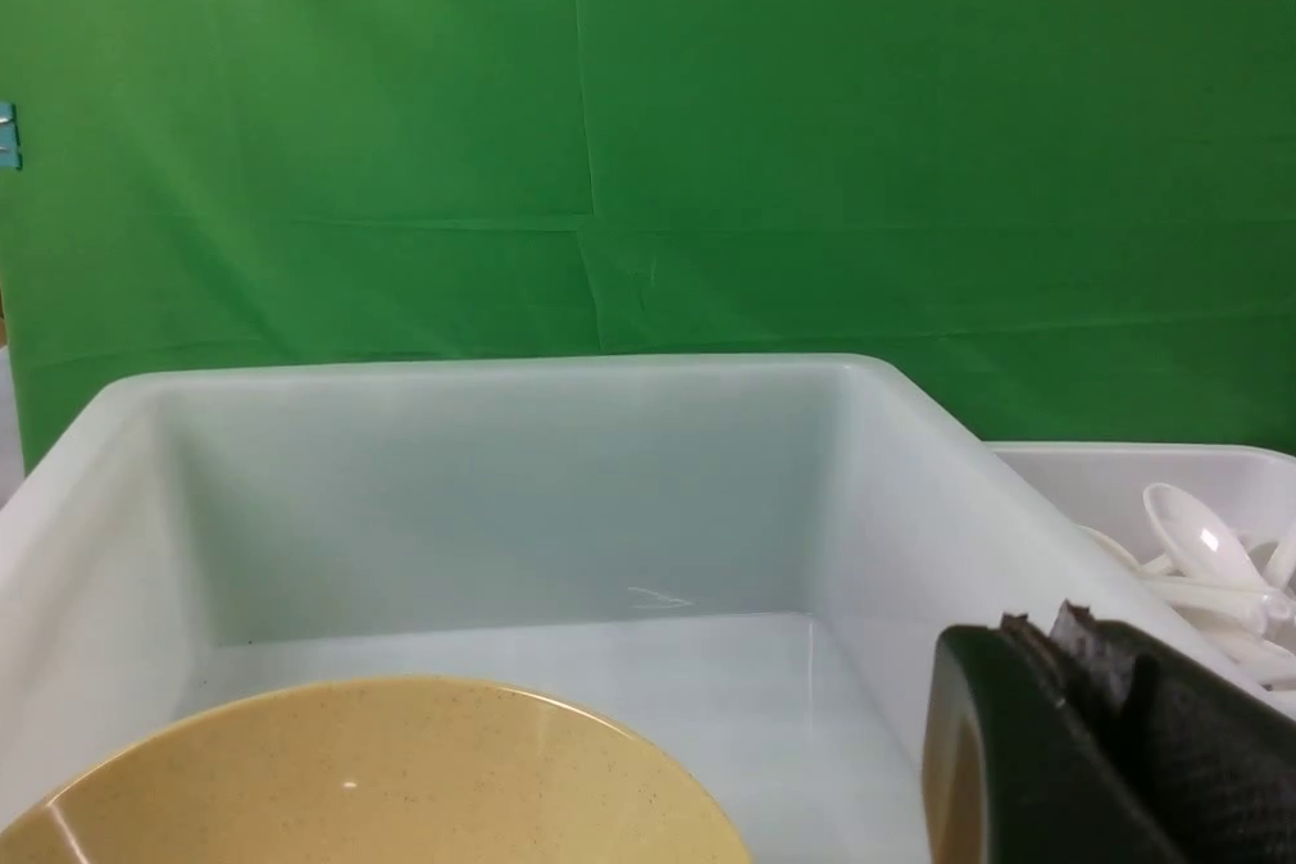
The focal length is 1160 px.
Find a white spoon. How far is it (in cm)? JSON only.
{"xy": [1197, 539], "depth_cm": 63.1}
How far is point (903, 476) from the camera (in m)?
0.539
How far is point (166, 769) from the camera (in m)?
0.369
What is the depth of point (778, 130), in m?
0.591
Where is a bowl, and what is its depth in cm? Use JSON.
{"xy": [372, 769], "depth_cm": 39.3}
